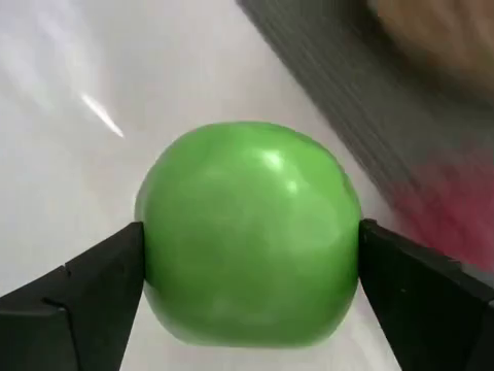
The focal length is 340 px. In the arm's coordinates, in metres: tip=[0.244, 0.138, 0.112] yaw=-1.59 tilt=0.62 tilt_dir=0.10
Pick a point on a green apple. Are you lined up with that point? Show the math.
Green apple: pixel (250, 236)
Where the gripper would land if it went straight down: (260, 241)
Offset right in the image ≈ -0.003 m
Offset up in the image ≈ 0.000 m
Image right, in the arm's axes = (cos(yaw), sin(yaw)) = (cos(-1.59), sin(-1.59)) = (-0.019, -1.000)
Image up, in the arm's axes = (-sin(yaw), cos(yaw)) = (1.000, -0.019)
Move = offset right × image right + offset up × image up = -0.003 × (-0.019, -1.000) + 0.000 × (1.000, -0.019) = (0.000, 0.003) m
New position = tip + move = (0.244, 0.138) + (0.000, 0.003) = (0.244, 0.141) m
Length of the move = √(0.000² + 0.003²) = 0.003 m
Lined up (within 0.02 m)? 0.003 < 0.02, so yes
